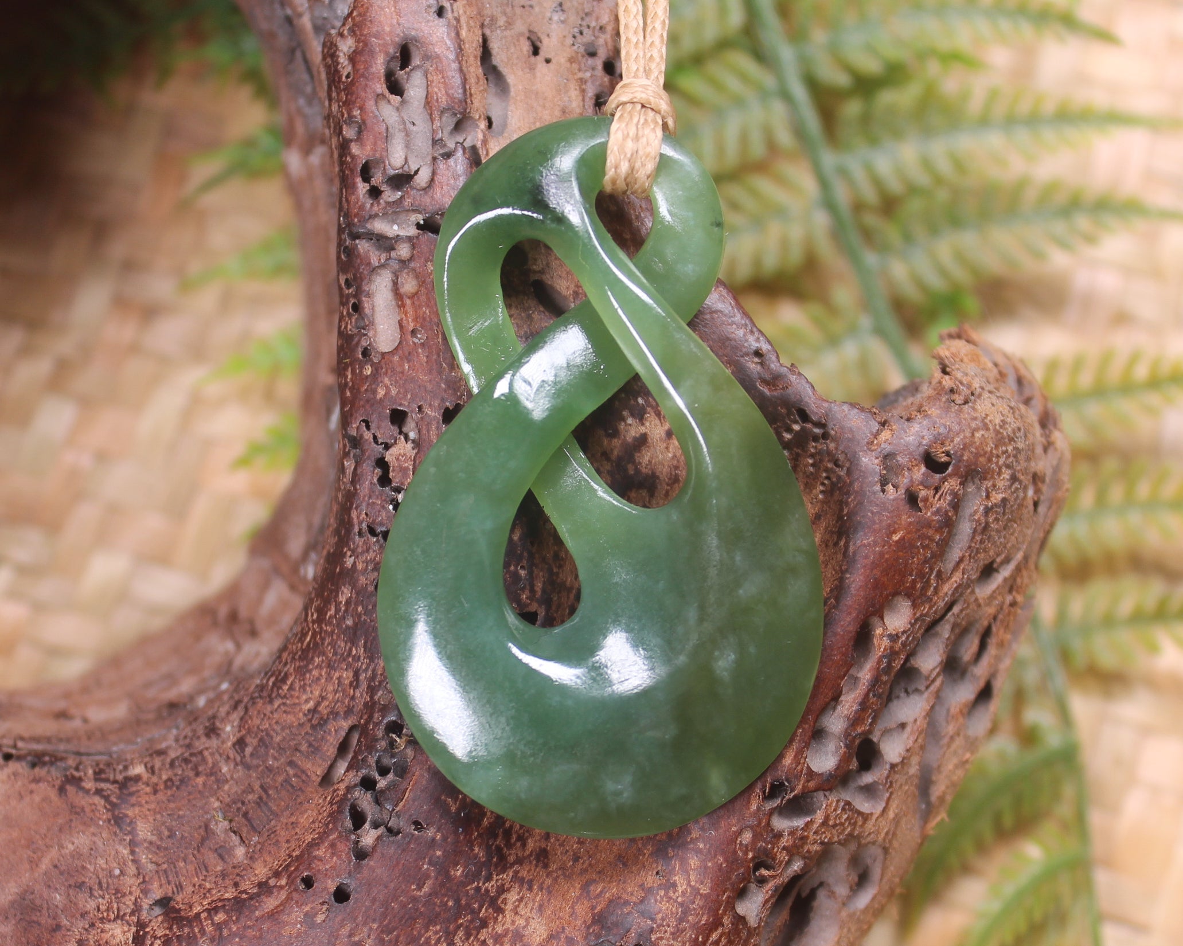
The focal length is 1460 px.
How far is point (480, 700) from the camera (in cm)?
11.0
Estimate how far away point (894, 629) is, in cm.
11.5
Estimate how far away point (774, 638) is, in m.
0.111
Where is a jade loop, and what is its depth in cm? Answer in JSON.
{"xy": [645, 574], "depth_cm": 11.1}
